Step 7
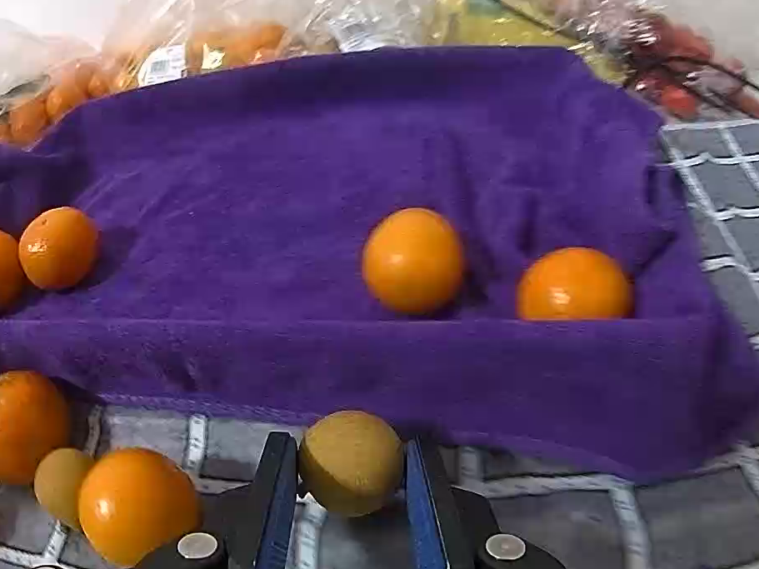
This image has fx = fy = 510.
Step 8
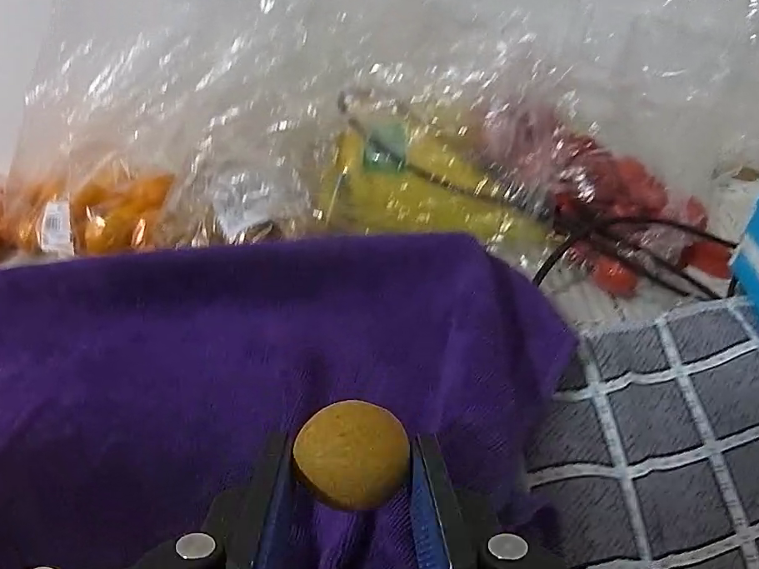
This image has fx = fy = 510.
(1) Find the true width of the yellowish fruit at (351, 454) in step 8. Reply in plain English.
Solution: Around 26 mm across.
